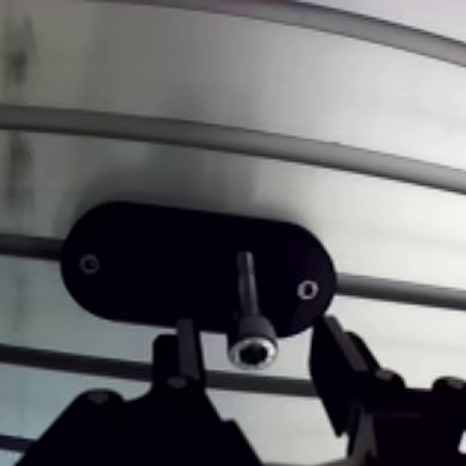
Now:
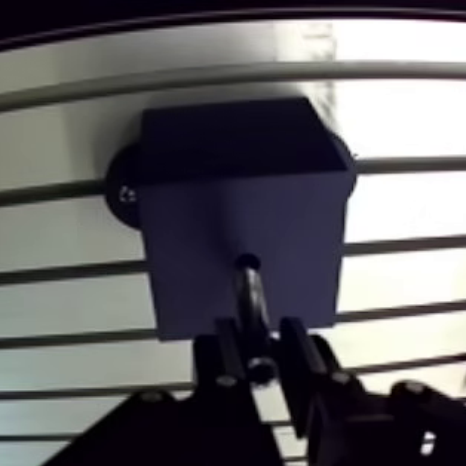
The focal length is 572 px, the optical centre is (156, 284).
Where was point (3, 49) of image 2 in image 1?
out of view
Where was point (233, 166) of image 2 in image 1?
out of view
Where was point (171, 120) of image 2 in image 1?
out of view
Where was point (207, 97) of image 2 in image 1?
out of view
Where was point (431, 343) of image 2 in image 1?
out of view
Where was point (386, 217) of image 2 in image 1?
out of view
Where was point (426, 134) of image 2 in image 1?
out of view
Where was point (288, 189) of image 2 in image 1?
out of view
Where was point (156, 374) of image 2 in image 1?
out of view
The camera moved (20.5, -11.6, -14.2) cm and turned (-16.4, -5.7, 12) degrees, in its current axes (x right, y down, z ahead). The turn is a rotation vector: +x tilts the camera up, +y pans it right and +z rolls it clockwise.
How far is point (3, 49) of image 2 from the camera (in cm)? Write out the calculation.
Same point in image 1: out of view, so can't triangulate
Estimated depth ≈ 22.5 cm
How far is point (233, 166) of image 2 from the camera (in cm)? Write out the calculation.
Same point in image 1: out of view, so can't triangulate
Estimated depth ≈ 19.4 cm
